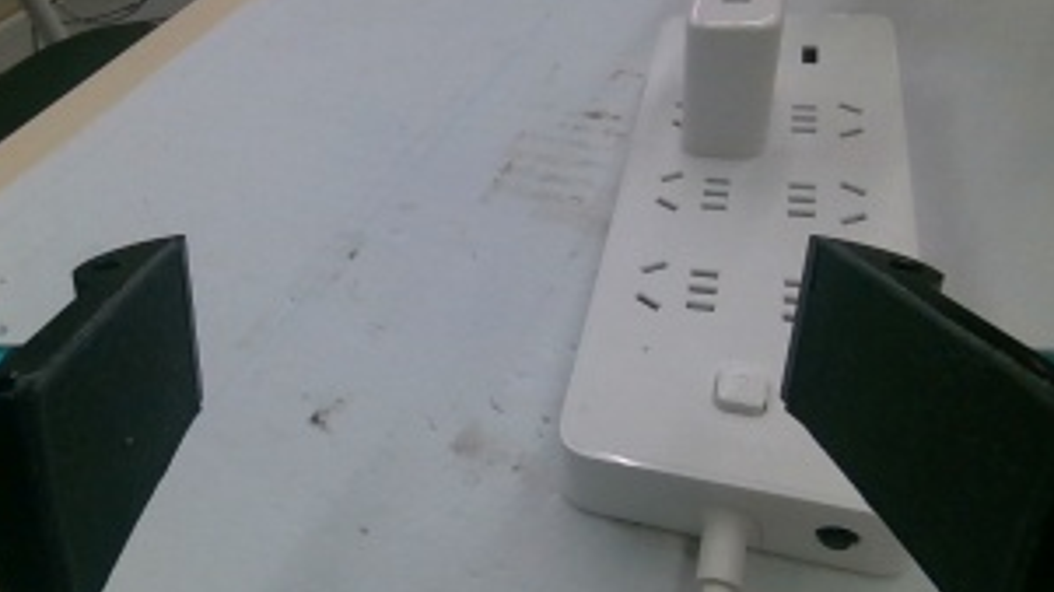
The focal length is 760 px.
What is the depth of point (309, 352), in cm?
27.1
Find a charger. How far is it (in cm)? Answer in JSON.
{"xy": [733, 57], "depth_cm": 22.9}
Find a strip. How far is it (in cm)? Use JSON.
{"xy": [751, 306], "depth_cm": 21.1}
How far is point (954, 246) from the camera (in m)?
0.248
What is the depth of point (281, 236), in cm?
31.8
